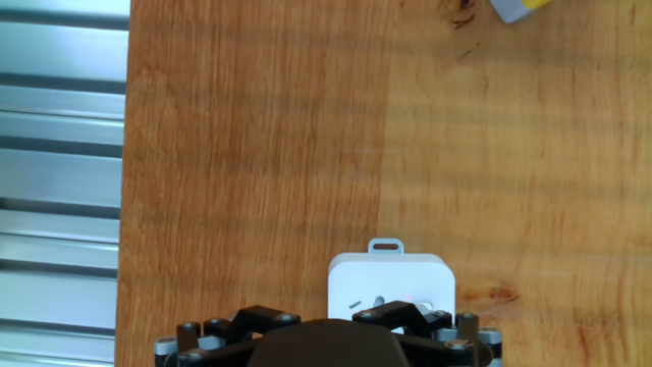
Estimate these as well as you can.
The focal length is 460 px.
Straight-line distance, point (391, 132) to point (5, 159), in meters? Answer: 0.248 m.
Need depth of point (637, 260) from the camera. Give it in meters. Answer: 0.291 m.
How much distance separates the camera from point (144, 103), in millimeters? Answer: 290 mm.
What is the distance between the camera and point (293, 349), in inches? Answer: 4.7 in.
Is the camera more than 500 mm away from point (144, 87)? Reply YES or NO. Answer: NO.
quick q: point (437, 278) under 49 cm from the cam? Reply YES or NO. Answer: YES.
